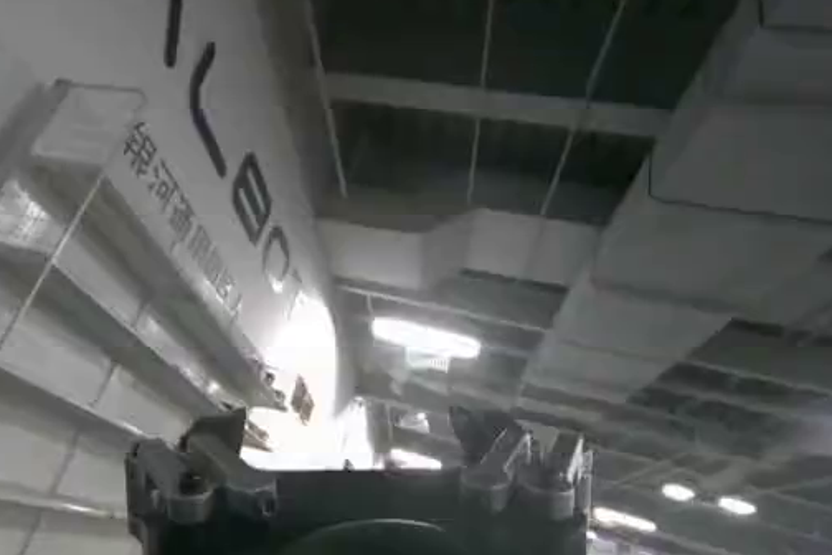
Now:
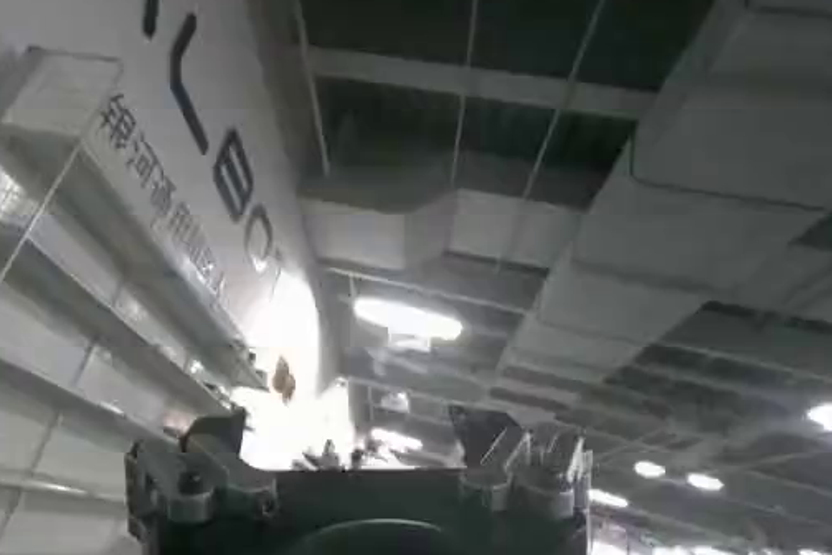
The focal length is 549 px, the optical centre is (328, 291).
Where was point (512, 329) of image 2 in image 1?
[532, 348]
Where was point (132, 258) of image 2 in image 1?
[153, 281]
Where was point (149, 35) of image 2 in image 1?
[170, 65]
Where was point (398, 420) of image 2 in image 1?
[418, 440]
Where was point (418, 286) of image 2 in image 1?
[436, 305]
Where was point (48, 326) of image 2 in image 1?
[71, 348]
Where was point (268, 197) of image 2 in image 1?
[285, 219]
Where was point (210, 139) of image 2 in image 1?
[228, 163]
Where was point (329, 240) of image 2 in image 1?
[346, 260]
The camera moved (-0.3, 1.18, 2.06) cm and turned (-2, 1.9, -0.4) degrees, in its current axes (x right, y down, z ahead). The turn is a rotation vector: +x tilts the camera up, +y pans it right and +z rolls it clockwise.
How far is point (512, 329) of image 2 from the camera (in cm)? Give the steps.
Same point in image 1: (532, 348)
Lens distortion: small
Corrected for the turn = (532, 348) rotated by (2, -1.9, 0.4) degrees = (511, 329)
Shift in x = 511 - 512 = -1 px, too small to triangulate
Depth ~ 673.0 cm
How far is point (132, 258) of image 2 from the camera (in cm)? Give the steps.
Same point in image 1: (153, 281)
Lens distortion: small
Corrected for the turn = (153, 281) rotated by (2, -1.9, 0.4) degrees = (133, 260)
Shift in y = 260 - 258 = 2 px, too small to triangulate
Depth ~ 240.0 cm
